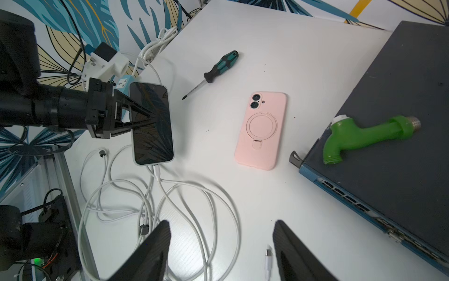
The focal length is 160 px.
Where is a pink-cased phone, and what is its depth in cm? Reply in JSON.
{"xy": [261, 130], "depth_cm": 30.5}
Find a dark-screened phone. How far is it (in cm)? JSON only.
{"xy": [151, 124], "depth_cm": 31.4}
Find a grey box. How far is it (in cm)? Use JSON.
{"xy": [400, 84], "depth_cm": 22.4}
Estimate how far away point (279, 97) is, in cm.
32.5
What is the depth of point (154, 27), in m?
0.566
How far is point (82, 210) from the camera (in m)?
0.387
